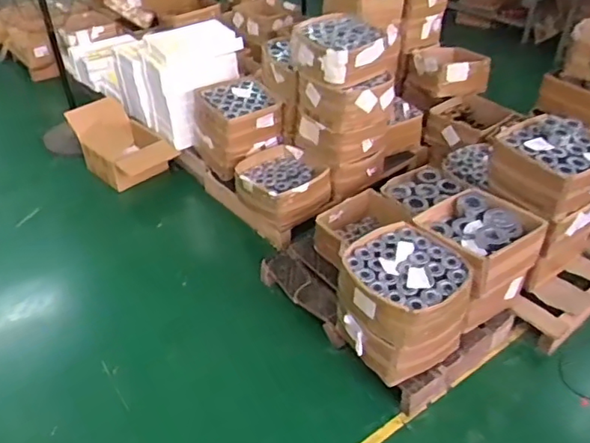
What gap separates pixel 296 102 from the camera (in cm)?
237.5

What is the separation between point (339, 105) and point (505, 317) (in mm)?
986

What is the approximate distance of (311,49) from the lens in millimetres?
2176

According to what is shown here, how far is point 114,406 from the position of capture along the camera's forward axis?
1.835 meters

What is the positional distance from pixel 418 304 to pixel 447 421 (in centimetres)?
45.0

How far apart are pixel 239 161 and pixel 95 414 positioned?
118.7 centimetres

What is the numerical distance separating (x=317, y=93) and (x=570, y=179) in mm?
984

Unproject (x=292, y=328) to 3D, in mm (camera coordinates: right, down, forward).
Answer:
(-10, 402, 2067)

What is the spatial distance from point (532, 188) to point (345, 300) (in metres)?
0.724

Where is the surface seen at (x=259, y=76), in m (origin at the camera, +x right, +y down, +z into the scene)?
(-0.164, -0.670, 2.556)

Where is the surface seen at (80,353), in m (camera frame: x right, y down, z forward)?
(-0.725, 0.447, 1.869)

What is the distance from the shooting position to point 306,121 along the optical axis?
2259 mm

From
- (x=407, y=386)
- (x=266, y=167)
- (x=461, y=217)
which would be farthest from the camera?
(x=266, y=167)

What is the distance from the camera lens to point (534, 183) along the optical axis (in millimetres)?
1803

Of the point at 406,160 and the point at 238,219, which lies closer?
the point at 238,219

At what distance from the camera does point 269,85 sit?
8.163 feet

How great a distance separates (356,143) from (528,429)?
1250 mm

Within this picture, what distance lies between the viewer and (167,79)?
98.11 inches

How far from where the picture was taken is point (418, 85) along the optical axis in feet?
9.272

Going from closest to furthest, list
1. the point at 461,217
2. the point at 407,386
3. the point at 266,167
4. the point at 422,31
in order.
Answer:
1. the point at 407,386
2. the point at 461,217
3. the point at 266,167
4. the point at 422,31

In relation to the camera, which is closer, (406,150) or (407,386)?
(407,386)

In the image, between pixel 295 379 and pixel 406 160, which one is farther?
pixel 406 160

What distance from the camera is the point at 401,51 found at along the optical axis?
273.1 cm
